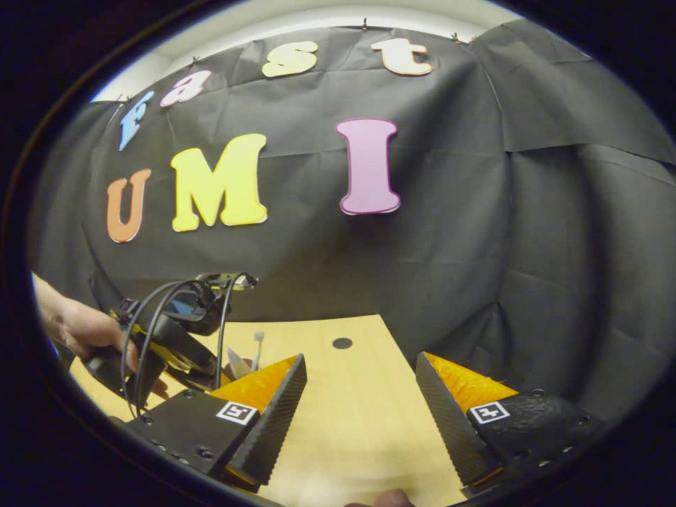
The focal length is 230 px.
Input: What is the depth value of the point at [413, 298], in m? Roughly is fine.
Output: 0.66 metres
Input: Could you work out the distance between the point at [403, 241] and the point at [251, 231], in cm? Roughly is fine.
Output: 43 centimetres
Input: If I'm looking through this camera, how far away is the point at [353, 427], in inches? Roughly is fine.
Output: 11 inches
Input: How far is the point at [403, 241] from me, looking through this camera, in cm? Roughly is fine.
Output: 62 centimetres
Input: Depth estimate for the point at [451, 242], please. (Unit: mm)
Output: 607 millimetres
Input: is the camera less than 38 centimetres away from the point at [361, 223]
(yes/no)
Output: No
